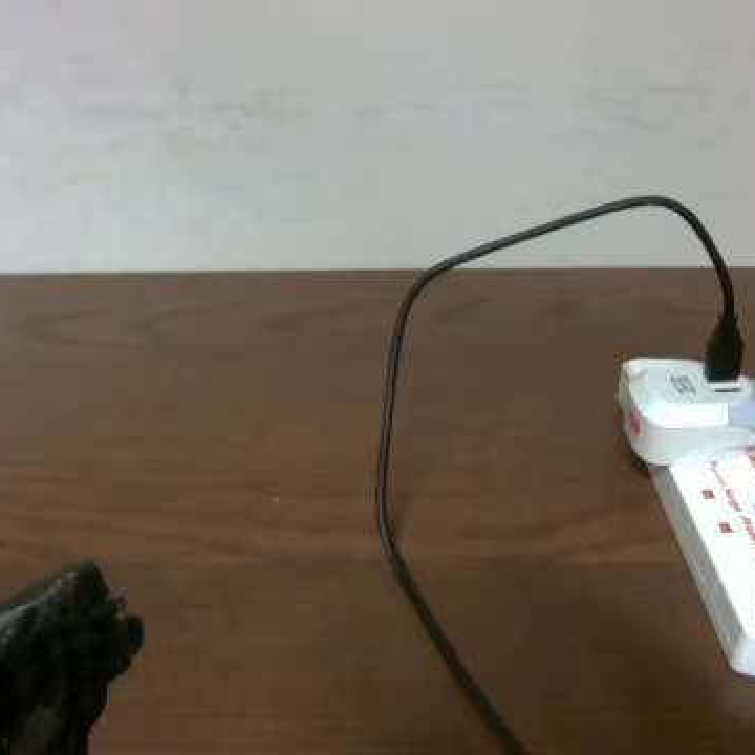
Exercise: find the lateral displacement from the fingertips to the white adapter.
right: 0.134 m
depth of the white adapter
0.295 m
